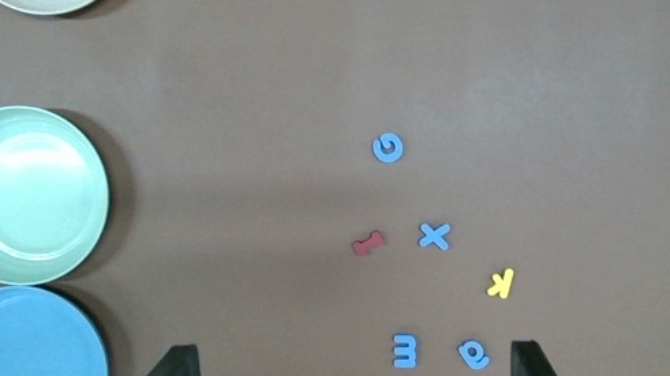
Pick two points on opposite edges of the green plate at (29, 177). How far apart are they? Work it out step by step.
Actual size ≈ 19.6 cm
Opposite edges: (30, 108), (30, 284)
Apparent size = 284 - 108 = 176 px
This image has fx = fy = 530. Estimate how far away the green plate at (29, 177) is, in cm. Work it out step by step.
Depth = focal length · actual size / apparent size = 530 · 19.6 / 176 = 59.0 cm
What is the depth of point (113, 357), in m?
0.602
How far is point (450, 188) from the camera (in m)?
0.582
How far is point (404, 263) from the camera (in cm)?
58.6
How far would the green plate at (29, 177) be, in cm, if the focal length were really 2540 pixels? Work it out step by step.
Depth = focal length · actual size / apparent size = 2540 · 19.6 / 176 = 282.9 cm
